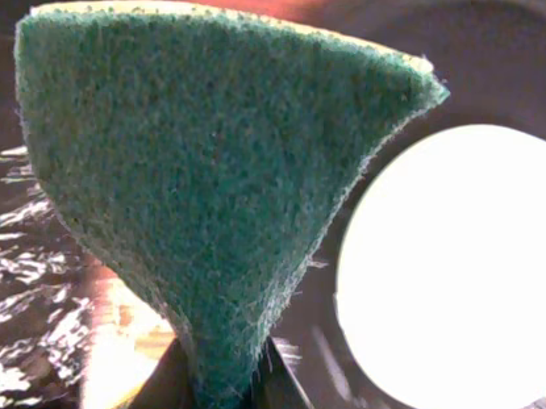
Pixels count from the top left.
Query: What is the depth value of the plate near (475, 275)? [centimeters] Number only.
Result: 31.0
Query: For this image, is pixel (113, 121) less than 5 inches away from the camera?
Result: yes
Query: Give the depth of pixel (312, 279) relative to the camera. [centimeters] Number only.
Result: 27.2
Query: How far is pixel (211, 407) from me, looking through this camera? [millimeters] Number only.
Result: 75
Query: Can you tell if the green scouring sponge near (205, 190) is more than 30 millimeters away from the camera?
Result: yes
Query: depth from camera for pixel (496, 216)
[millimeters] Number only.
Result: 310
